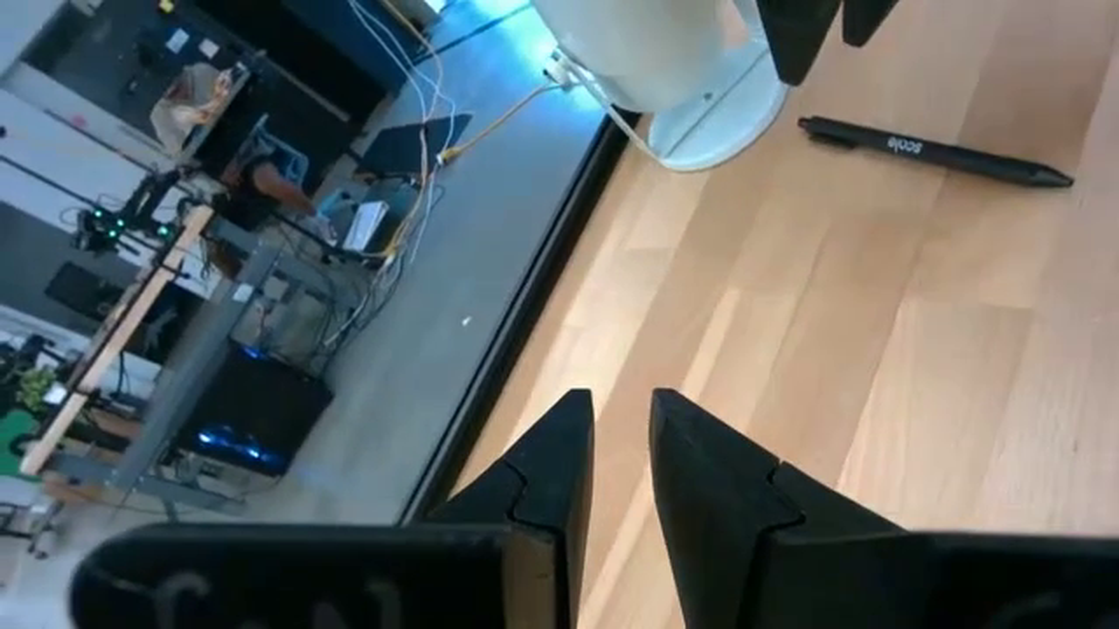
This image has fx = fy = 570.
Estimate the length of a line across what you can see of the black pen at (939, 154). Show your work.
True span ~ 14.0 cm
Edge pixels: (800, 125), (1072, 183)
Span in the image = sqrt((1072 - 800)**2 + (183 - 125)**2) = 278 px
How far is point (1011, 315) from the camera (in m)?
0.226
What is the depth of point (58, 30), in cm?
239.4
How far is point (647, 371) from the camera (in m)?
0.338
